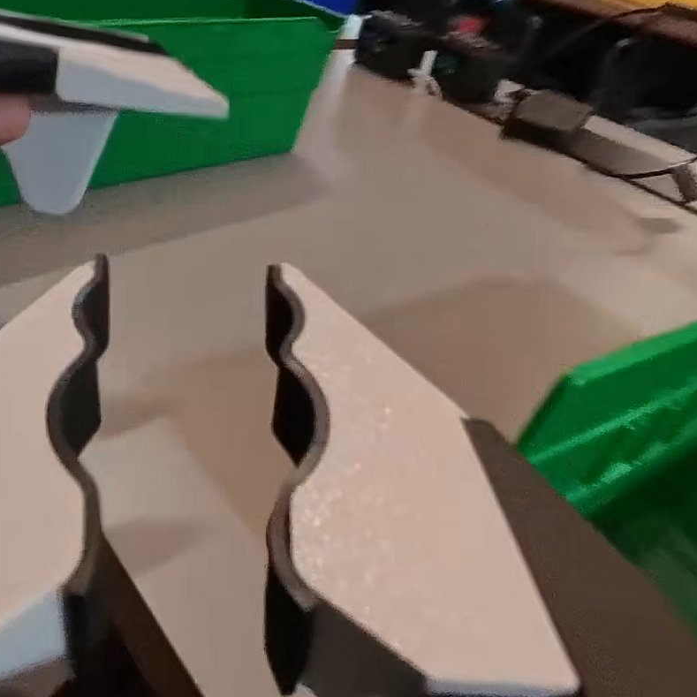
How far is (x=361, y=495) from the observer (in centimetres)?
8.4

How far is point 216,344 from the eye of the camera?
1.075 ft

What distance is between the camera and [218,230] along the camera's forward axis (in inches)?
16.54

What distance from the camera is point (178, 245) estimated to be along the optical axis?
39.3 cm

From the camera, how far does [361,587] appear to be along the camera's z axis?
7.3 centimetres

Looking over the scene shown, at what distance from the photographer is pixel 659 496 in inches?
13.04

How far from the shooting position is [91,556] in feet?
0.229

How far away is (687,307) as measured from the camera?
1.644 ft
